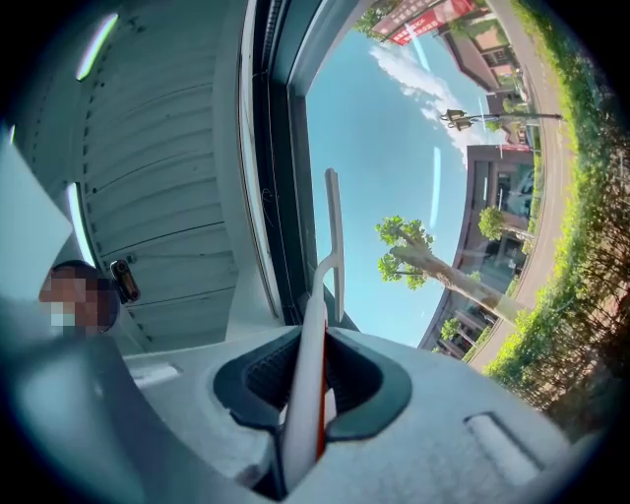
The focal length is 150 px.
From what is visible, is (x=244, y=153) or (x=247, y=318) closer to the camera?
(x=244, y=153)

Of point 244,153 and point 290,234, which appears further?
point 290,234

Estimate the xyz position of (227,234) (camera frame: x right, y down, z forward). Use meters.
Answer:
(-0.823, -0.181, 1.287)

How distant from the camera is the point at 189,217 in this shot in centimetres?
111.8

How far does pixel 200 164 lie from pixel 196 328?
183.1 cm

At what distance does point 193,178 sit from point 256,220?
123.8cm

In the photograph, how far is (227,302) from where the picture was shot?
151.3cm

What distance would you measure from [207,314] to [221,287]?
437 millimetres

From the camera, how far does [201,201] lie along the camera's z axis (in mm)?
1117

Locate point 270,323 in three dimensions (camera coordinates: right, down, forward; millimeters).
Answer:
(-170, 261, 523)

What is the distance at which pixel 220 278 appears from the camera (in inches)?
55.14

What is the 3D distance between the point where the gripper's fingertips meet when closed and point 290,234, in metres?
0.373

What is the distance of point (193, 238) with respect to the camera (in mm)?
1190

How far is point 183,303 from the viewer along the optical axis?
1326 mm

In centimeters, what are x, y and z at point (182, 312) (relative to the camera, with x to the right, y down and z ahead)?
(-155.8, 68.7, 134.7)

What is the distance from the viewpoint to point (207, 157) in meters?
1.006

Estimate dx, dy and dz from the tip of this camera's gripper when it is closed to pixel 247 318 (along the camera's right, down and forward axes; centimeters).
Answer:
(-26.9, 20.9, 44.5)

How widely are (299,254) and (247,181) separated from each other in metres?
0.280

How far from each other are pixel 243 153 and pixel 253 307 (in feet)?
1.905

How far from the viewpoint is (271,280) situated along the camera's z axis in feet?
1.626

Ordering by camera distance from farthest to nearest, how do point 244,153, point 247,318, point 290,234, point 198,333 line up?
point 198,333, point 247,318, point 290,234, point 244,153

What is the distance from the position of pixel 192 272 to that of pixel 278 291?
1.358 metres

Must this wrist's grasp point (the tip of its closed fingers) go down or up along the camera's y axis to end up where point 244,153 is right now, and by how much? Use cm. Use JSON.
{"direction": "up", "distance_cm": 31.4}

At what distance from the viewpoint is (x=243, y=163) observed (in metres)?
0.323

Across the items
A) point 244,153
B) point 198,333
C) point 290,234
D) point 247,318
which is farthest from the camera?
point 198,333

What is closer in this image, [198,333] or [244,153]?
[244,153]
